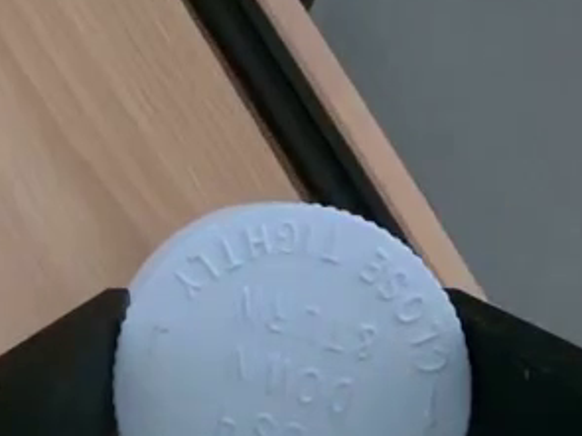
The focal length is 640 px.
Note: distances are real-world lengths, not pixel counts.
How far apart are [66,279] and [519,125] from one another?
106.1 centimetres

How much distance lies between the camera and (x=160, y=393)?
0.272ft

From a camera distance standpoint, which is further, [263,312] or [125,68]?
[125,68]

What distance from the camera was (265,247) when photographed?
0.088m

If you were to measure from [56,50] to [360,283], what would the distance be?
0.559 feet

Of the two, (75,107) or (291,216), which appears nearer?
(291,216)

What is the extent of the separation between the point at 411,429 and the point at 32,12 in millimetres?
195

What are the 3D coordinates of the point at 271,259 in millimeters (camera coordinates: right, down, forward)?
(-3, 6, 87)

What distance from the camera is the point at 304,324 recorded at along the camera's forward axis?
8.6 centimetres

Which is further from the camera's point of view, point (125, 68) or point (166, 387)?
point (125, 68)

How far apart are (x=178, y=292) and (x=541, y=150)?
1.156m

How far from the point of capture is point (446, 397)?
0.088 m

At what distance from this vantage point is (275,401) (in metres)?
0.084

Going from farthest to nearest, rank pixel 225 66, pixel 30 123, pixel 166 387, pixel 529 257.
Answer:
1. pixel 529 257
2. pixel 225 66
3. pixel 30 123
4. pixel 166 387

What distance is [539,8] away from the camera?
1.168 metres

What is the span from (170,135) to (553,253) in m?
1.036

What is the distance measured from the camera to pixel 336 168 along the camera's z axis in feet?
0.845

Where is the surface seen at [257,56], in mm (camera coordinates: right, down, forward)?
(-14, -64, 253)

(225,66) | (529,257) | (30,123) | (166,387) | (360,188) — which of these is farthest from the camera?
(529,257)

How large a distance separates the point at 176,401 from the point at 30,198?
0.492ft

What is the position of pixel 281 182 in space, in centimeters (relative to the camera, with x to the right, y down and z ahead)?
(-0.4, -1.2, 22.3)

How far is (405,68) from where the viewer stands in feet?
3.693

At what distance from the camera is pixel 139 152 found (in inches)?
8.54
